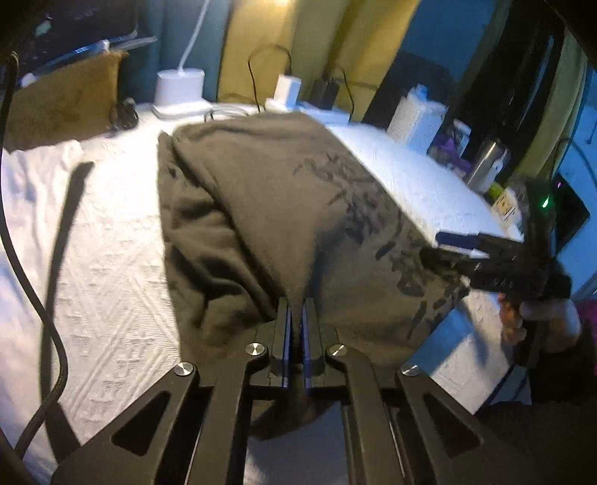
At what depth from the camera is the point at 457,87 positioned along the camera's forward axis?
1.648 feet

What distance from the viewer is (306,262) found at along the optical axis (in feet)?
0.512

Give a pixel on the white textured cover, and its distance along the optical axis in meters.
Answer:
(112, 299), 0.117 meters

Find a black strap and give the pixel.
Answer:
(68, 220)

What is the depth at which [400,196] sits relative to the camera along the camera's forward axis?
0.313 meters

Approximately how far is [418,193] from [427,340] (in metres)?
0.260

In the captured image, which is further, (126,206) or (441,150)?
(441,150)

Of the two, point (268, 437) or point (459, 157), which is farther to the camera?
point (459, 157)

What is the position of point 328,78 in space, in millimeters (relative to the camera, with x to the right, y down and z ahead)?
(63, -349, 379)

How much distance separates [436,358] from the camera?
0.522ft

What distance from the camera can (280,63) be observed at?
33.2cm

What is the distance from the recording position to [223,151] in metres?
0.223

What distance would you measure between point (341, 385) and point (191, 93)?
458 mm

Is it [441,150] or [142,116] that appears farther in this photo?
[441,150]

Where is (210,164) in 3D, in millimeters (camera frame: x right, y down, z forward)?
(-85, -81, 202)

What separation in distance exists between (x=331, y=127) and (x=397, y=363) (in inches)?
17.58

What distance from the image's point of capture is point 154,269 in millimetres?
143

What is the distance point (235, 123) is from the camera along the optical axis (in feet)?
0.878

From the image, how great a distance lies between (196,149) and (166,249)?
12.7 centimetres
